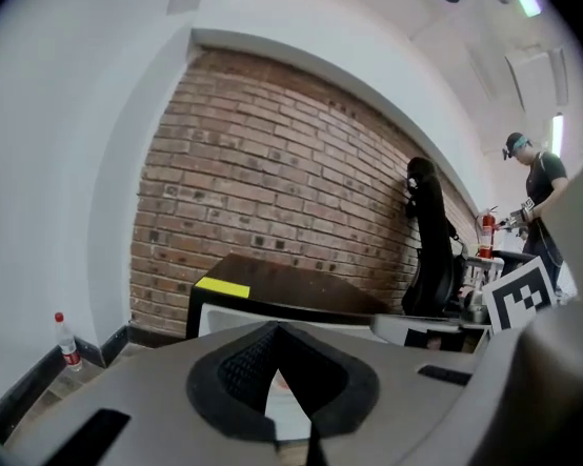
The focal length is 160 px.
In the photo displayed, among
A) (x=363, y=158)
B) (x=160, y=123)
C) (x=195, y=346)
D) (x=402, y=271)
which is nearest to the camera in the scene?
(x=195, y=346)

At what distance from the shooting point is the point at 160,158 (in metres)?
0.459

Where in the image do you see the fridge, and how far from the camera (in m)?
[285, 288], 0.305 m

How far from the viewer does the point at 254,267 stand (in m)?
0.413

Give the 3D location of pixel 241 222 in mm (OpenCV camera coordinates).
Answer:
(-186, -41, 576)

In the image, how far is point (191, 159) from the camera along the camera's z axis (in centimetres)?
50.2

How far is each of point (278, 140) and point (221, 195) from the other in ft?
1.072

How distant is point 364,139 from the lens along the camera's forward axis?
0.778m

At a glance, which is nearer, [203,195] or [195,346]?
[195,346]

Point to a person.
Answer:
(537, 182)

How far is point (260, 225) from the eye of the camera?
0.602 m

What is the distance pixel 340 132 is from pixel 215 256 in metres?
0.815

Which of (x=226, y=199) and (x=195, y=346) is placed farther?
(x=226, y=199)

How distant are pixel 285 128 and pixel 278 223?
1.358 ft

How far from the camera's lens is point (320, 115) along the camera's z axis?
0.682 meters

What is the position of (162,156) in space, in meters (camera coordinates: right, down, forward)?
(-0.476, -0.301, 0.461)

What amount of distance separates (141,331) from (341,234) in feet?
3.268

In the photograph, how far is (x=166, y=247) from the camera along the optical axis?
0.482 meters

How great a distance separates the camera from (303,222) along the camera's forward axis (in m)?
0.665

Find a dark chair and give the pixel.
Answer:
(429,246)
